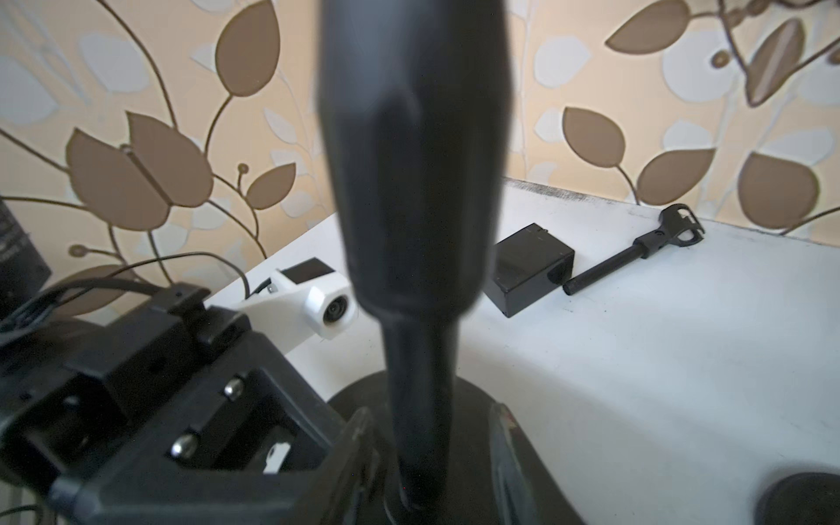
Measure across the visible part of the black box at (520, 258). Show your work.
Physical size ≈ 8.2 cm
Opposite edges: (507, 237), (544, 295)
Size in pixels = √((544 - 507)² + (295 - 237)²) = 69 px
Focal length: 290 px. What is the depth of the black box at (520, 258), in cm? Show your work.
Distance from the camera = focal length × physical size / size in pixels = 290 × 8.2 / 69 = 34.5 cm
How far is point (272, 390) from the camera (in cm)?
12.1
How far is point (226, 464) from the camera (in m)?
0.110
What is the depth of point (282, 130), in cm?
54.1
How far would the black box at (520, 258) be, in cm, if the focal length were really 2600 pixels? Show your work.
Distance from the camera = focal length × physical size / size in pixels = 2600 × 8.2 / 69 = 309.0 cm
